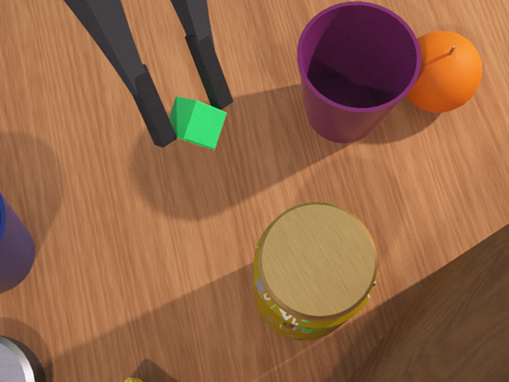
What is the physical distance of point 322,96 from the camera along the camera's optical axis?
436 mm

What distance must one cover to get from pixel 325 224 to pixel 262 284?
0.170 ft

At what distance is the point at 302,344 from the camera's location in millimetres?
476

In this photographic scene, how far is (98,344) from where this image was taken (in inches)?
18.74

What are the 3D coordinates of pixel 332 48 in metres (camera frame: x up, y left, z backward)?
(0.111, -0.061, -0.499)

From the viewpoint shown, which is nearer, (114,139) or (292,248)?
(292,248)

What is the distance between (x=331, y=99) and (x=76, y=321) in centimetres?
26.8

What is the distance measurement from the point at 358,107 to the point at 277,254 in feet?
0.681

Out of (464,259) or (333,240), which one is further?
(464,259)

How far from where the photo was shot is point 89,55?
547 mm

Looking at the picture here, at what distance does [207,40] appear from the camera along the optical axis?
0.992 ft

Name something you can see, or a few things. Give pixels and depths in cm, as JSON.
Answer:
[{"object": "cup", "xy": [355, 68], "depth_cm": 52.2}, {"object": "block", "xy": [196, 122], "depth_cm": 30.2}]

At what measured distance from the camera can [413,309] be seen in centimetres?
44.3

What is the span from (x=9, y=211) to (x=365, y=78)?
29.4 cm

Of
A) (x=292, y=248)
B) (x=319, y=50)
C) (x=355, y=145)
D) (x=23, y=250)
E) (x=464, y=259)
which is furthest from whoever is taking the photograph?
(x=355, y=145)

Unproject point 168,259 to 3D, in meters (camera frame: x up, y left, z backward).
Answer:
(-0.053, 0.067, -0.495)

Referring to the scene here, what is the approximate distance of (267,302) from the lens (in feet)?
1.232

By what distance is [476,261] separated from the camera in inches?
13.86
